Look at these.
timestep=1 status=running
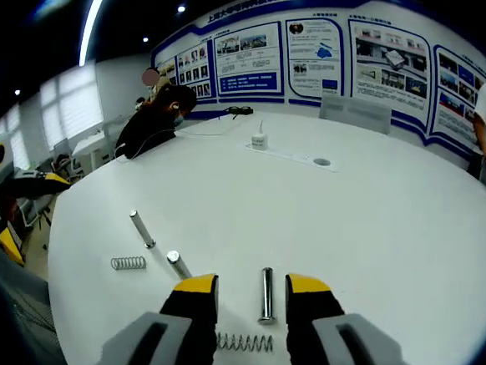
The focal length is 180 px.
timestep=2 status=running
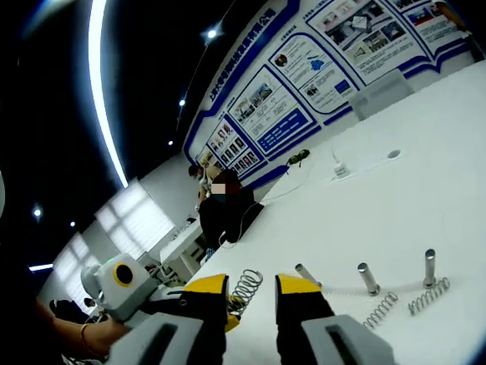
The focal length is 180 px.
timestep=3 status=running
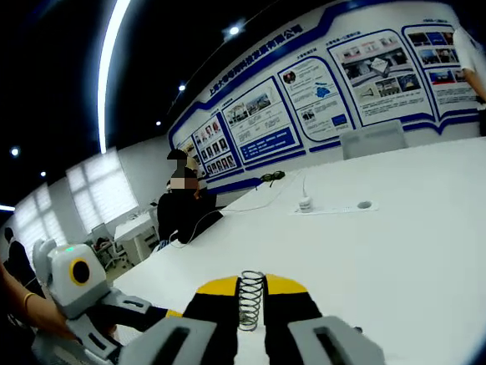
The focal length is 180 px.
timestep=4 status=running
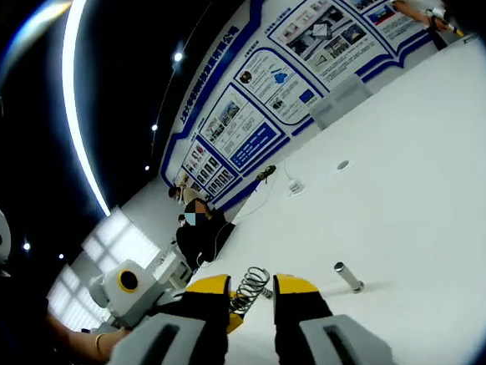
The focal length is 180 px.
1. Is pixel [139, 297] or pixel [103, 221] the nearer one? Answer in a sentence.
Between pixel [139, 297] and pixel [103, 221], the one that comes first in depth is pixel [139, 297].
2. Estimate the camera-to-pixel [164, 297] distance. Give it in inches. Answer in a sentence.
Pixel [164, 297] appears at a camera distance of 6.5 inches.
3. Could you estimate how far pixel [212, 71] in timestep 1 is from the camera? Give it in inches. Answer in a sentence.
The depth of pixel [212, 71] in timestep 1 is 99.0 inches.
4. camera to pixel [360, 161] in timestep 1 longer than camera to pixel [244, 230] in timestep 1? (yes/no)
yes
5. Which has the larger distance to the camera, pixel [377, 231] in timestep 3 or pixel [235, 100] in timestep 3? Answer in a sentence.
Between pixel [377, 231] in timestep 3 and pixel [235, 100] in timestep 3, the object deeper in the scene is pixel [235, 100] in timestep 3.
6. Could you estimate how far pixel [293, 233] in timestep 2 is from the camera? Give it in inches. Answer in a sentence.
Along the camera's viewing axis, pixel [293, 233] in timestep 2 is 16.3 inches out.
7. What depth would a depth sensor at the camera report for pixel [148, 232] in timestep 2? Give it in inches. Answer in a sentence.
From the lens, pixel [148, 232] in timestep 2 is about 154.5 inches away.
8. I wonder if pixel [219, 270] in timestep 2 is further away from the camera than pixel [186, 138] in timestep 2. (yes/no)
no
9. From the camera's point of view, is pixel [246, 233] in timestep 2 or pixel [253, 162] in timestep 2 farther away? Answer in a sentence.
Seen from the camera, of pixel [253, 162] in timestep 2 and pixel [246, 233] in timestep 2 the further one is pixel [253, 162] in timestep 2.
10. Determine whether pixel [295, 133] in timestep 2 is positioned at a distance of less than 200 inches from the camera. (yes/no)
yes
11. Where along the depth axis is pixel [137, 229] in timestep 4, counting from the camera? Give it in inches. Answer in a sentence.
The estimated depth of pixel [137, 229] in timestep 4 from the camera is 153.9 inches.
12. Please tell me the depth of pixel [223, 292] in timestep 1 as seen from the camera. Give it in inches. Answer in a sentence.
The range from the camera to pixel [223, 292] in timestep 1 is 5.9 inches.
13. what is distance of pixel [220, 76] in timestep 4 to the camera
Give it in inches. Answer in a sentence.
Seen from the camera, pixel [220, 76] in timestep 4 lies at a depth of 86.5 inches.
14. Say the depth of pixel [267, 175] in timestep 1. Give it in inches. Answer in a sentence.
Pixel [267, 175] in timestep 1 is at a depth of 13.5 inches.
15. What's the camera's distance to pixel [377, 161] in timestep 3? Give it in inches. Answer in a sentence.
Relative to the camera, pixel [377, 161] in timestep 3 sits at a depth of 24.9 inches.
